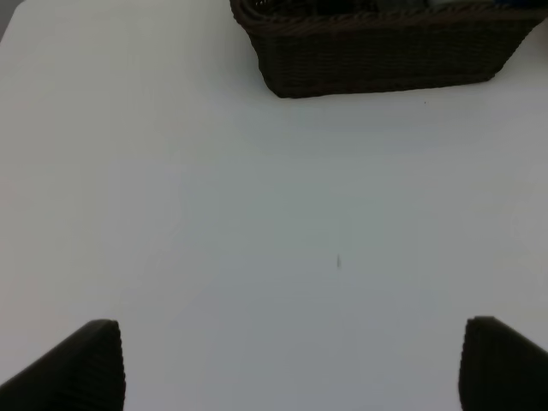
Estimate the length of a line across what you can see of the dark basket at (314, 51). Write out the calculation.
True span ≈ 24.1 cm
Opposite edges: (254, 48), (515, 48)
Span in the image = 515 - 254 = 261 px
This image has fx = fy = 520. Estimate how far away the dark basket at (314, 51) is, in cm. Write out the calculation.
Distance from the camera = focal length * true span / span in the image = 520 * 24.1 / 261 = 48.0 cm
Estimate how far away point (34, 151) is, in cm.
48.3
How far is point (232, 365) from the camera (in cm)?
37.4
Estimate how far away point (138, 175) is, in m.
0.469
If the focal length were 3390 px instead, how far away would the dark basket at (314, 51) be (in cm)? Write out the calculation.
Distance from the camera = focal length * true span / span in the image = 3390 * 24.1 / 261 = 313.0 cm
